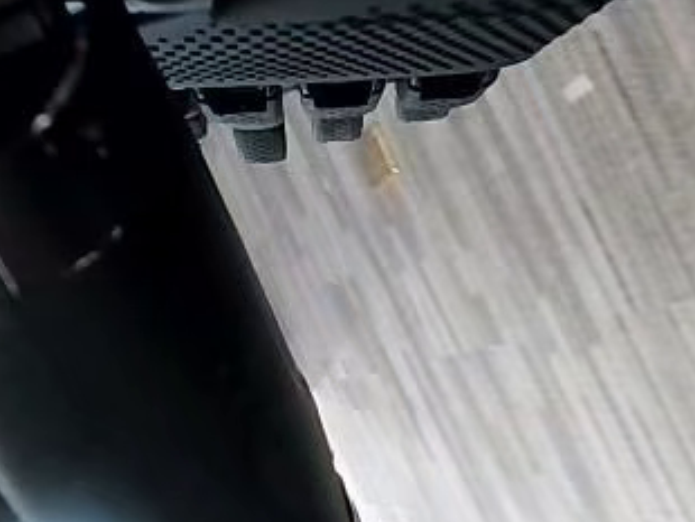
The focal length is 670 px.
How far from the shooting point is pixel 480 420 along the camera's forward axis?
141.4cm

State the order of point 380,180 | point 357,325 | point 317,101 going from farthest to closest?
point 357,325
point 380,180
point 317,101

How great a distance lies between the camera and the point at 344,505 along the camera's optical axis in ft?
0.298

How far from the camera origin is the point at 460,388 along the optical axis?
143.8 centimetres

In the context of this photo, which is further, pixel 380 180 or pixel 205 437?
pixel 380 180

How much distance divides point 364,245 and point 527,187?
0.578m

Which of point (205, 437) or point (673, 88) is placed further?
point (673, 88)

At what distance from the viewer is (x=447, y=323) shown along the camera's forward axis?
4.546 ft

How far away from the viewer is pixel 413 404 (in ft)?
5.442

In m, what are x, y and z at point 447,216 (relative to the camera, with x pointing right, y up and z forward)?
(0.173, 0.077, 1.245)

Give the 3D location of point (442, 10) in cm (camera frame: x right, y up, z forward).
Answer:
(0.9, 2.3, 6.7)

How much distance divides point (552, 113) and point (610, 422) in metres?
0.484

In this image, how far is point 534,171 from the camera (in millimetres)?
1011

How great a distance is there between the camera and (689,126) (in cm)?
79.2

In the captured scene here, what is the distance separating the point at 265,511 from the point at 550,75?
92.4cm

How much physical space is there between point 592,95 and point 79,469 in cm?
90.6

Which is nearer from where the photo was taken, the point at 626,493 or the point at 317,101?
the point at 317,101

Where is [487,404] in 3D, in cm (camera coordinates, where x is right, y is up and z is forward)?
(27.8, -29.0, 137.4)

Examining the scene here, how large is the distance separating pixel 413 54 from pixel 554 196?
3.175 feet

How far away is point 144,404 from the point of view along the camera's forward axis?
0.059m

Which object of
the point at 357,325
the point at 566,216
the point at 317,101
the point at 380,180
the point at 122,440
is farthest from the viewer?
the point at 357,325

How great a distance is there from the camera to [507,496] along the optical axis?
4.729 feet

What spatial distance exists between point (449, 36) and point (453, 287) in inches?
49.68
